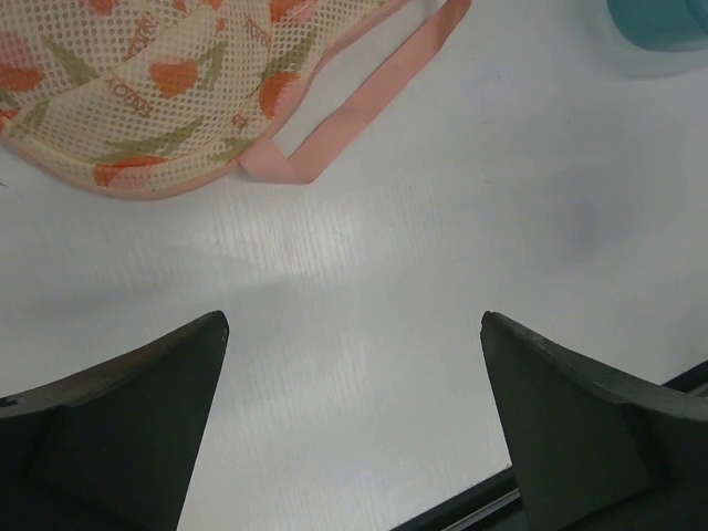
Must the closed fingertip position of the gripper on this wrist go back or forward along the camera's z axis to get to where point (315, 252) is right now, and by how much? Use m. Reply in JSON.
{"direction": "forward", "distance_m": 0.119}

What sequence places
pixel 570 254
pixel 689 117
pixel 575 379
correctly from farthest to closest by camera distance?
pixel 689 117, pixel 570 254, pixel 575 379

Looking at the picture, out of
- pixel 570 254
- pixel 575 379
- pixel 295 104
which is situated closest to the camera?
pixel 575 379

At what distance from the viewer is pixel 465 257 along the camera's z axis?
31.4 centimetres

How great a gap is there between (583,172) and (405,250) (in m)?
0.182

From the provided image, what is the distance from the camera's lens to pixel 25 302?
0.209 m

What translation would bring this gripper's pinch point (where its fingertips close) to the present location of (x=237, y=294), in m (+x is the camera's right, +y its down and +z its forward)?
(-0.067, -0.004, 0.101)

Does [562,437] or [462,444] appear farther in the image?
[462,444]

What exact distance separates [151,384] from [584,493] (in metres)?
0.093

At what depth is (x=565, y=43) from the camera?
1.127 ft

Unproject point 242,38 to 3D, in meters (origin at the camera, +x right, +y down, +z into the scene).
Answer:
(-0.056, -0.115, 0.212)

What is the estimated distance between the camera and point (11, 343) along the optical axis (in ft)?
0.682

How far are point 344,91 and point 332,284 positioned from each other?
4.77 inches

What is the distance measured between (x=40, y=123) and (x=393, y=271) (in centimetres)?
20.3

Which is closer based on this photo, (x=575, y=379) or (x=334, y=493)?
(x=575, y=379)

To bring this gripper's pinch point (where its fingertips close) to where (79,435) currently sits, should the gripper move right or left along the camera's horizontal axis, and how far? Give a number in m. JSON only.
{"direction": "left", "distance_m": 0.045}

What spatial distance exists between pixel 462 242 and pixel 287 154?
139mm

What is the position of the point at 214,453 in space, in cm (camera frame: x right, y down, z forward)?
(-8.3, 10.4, 25.0)

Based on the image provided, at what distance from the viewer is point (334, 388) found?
0.278 metres

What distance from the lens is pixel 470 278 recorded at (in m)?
0.317

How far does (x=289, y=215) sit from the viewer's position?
0.853ft

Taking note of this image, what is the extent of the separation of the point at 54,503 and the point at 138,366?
31mm

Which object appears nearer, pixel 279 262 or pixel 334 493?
pixel 279 262

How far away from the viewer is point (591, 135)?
0.360m

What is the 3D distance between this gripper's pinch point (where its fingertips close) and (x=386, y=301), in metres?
0.142

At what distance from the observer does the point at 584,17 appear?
350 millimetres

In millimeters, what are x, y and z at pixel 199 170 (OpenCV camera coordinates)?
(-80, -52, 220)
